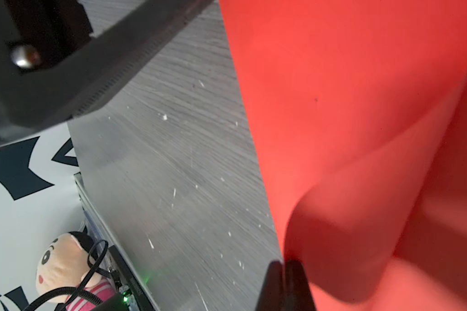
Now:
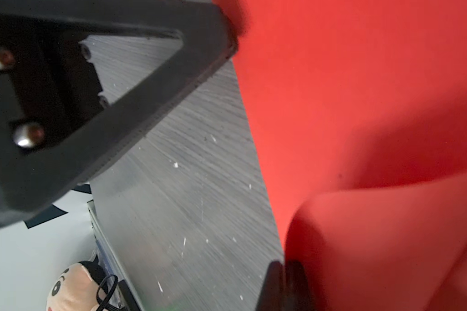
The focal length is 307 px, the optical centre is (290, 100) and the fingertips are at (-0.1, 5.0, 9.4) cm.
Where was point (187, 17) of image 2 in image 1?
out of view
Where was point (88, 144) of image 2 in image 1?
[82, 68]
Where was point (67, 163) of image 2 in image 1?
[63, 84]
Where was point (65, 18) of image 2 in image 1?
out of view
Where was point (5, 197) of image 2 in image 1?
[7, 113]
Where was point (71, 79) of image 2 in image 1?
[62, 14]
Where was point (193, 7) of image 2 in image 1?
out of view
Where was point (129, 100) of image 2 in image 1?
[121, 29]
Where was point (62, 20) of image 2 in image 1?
out of view
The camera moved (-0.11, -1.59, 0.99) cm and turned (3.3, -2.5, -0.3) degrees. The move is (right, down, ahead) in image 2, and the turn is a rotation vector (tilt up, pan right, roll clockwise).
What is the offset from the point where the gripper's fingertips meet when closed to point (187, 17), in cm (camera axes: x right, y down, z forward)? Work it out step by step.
Match in image 1: out of view, so can't triangulate
Depth ≈ 9.4 cm
Right of the camera = (x - centre x) * depth / focal length = (187 - 290) * 9.4 / 307 = -3.2 cm
Down from the camera = (y - centre y) * depth / focal length = (17 - 100) * 9.4 / 307 = -2.5 cm
Offset = (right, down, depth) - fingertips = (-3.2, -2.5, 9.4) - (-0.1, 5.0, 9.4) = (-3.1, -7.5, 0.0) cm
Between the fingers? no
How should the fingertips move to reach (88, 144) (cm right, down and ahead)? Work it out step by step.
Match in image 1: (82, 68)
Lens distortion: small, but non-square pixels can throw off triangulation
Depth ≈ 9.0 cm
Right of the camera = (x - centre x) * depth / focal length = (88 - 290) * 9.0 / 307 = -5.9 cm
Down from the camera = (y - centre y) * depth / focal length = (144 - 100) * 9.0 / 307 = 1.3 cm
Offset = (right, down, depth) - fingertips = (-5.9, 1.3, 9.0) - (-0.1, 5.0, 9.4) = (-5.8, -3.7, -0.4) cm
Between the fingers? no
